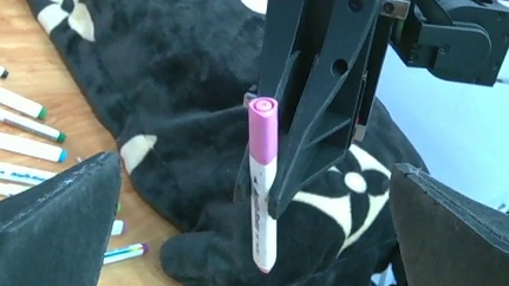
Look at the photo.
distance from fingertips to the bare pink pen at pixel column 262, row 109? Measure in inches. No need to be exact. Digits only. 2
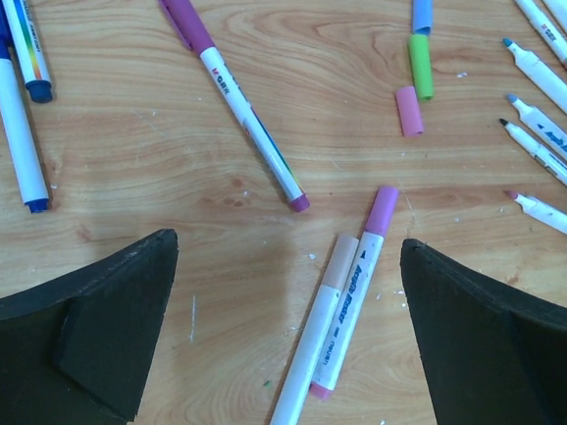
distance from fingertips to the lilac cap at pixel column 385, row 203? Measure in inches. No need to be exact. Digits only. 4
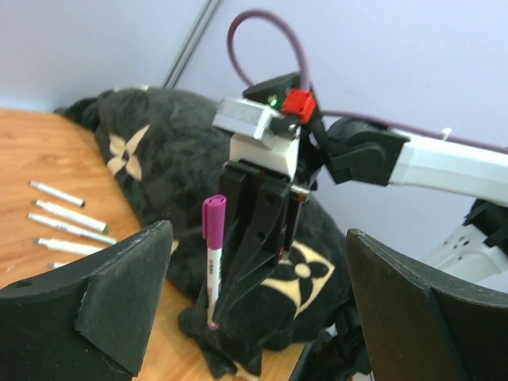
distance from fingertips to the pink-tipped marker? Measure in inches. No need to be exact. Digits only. 2
